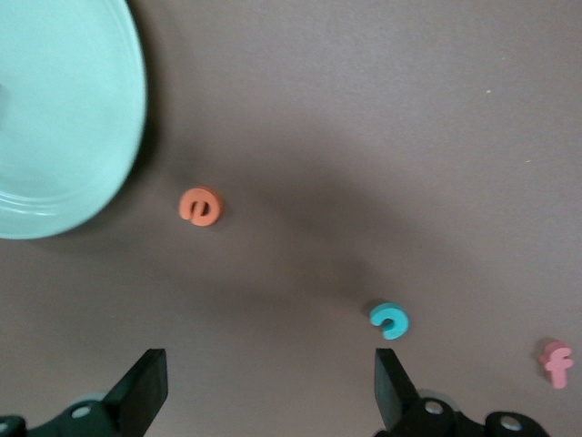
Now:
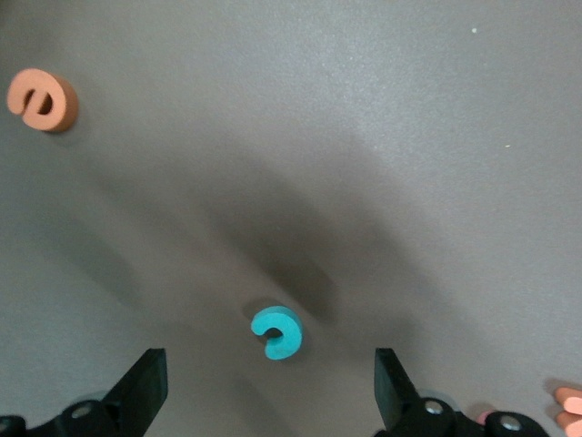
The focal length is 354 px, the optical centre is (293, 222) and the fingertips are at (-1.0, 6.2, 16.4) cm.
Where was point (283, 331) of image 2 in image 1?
[394, 319]
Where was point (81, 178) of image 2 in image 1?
[233, 249]
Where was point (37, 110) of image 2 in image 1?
[200, 214]
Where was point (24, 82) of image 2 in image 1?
[189, 198]
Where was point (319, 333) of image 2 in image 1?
[419, 315]
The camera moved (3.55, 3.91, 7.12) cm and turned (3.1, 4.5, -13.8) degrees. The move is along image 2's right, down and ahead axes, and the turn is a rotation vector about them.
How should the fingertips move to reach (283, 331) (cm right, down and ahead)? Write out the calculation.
Same point in image 1: (394, 319)
Lens distortion: small
With the camera's turn undone = (394, 319) rotated by (-3.1, -4.5, 13.8) degrees = (338, 356)
Disparity in x = 338 - 283 = 55 px
Pixels from centre = 338 - 293 = 45 px
Depth = (focal length * move right - pixels from centre * move ahead) / disparity = (354 * 3.55 - 45 * 7.12) / 55 = (1256.7 - 320.4) / 55 = 936.3 / 55 = 17.0 cm
Right of the camera = (x - centre x) * depth / focal length = (283 - 293) * 17.0 / 354 = -0.5 cm
Down from the camera = (y - centre y) * depth / focal length = (331 - 222) * 17.0 / 354 = 5.2 cm
Offset = (right, down, depth) - fingertips = (-0.5, 5.2, 17.0) - (-1.0, 6.2, 16.4) = (0.5, -1.0, 0.6) cm
Would the fingertips close on that exact spot? maybe
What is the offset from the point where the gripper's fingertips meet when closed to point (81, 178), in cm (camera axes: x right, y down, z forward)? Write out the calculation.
Same point in image 1: (233, 249)
Lens distortion: small
With the camera's turn undone = (233, 249) rotated by (-3.1, -4.5, 13.8) degrees = (197, 250)
Disparity in x = 197 - 81 = 116 px
Pixels from centre = 197 - 293 = -96 px
Depth = (focal length * move right - pixels from centre * move ahead) / disparity = (354 * 3.55 - (-96) * 7.12) / 116 = (1256.7 - (-683.52)) / 116 = 1940.22 / 116 = 16.7 cm
Right of the camera = (x - centre x) * depth / focal length = (81 - 293) * 16.7 / 354 = -10.0 cm
Down from the camera = (y - centre y) * depth / focal length = (178 - 222) * 16.7 / 354 = -2.1 cm
Offset = (right, down, depth) - fingertips = (-10.0, -2.1, 16.7) - (-1.0, 6.2, 16.4) = (-9.0, -8.3, 0.3) cm
Would the fingertips close on that exact spot? no
